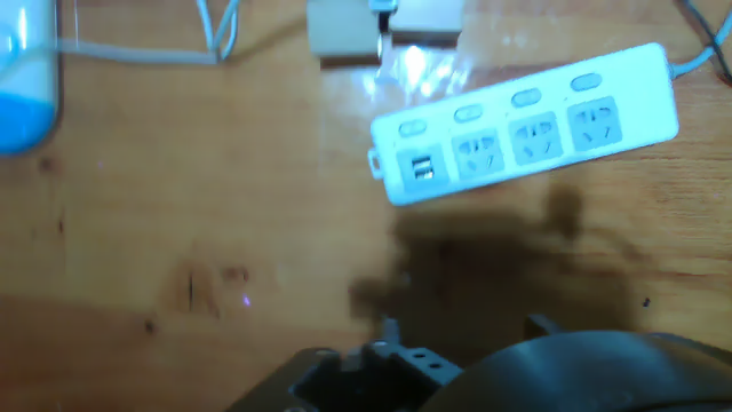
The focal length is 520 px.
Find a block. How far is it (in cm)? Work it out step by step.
Position in the image: (426, 22)
Endpoints: (389, 22), (462, 22)
Size in the image = 462 - 389 = 73 px
Actual size ≈ 4.9 cm
Depth = focal length · actual size / size in the image = 520 · 4.9 / 73 = 34.9 cm
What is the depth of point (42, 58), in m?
0.39
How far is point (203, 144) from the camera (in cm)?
42.2
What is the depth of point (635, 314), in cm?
43.2
